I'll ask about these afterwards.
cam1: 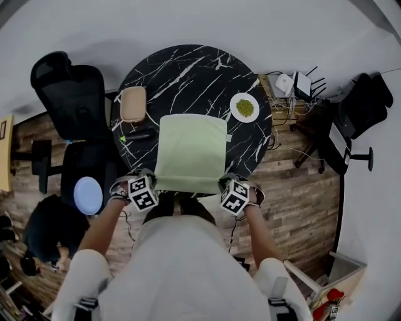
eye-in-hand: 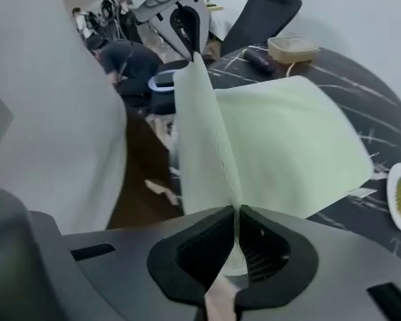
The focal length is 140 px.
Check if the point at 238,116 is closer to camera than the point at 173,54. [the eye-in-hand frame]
Yes.

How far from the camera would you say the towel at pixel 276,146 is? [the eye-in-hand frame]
It's 215 mm away.

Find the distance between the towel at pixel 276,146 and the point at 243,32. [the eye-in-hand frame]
About 803 mm, straight-line.

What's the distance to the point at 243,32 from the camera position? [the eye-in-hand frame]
About 565 mm from the camera.

